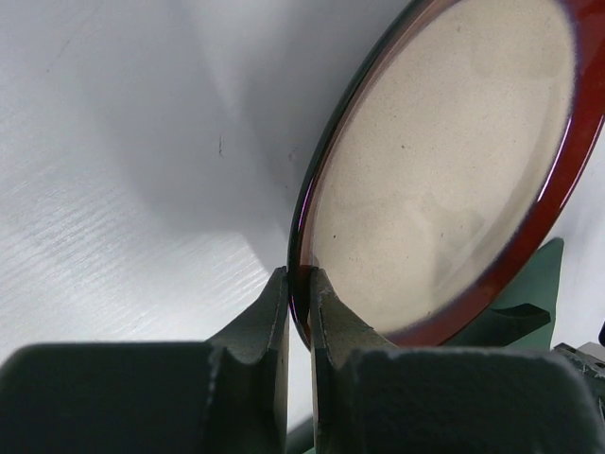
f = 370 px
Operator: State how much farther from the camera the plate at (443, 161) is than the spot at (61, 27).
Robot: Approx. 85 mm
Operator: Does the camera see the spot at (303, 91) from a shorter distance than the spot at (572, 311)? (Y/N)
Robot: Y
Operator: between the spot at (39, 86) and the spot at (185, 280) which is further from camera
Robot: The spot at (185, 280)
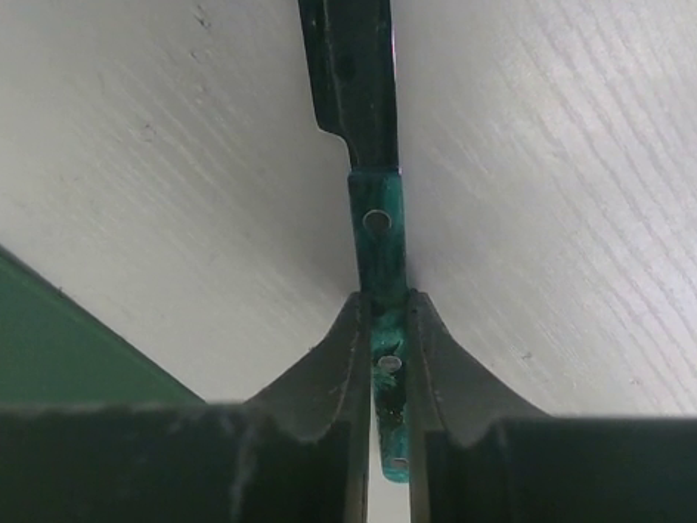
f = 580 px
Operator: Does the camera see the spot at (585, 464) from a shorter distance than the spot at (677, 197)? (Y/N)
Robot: Y
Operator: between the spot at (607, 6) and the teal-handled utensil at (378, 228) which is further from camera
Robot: The teal-handled utensil at (378, 228)
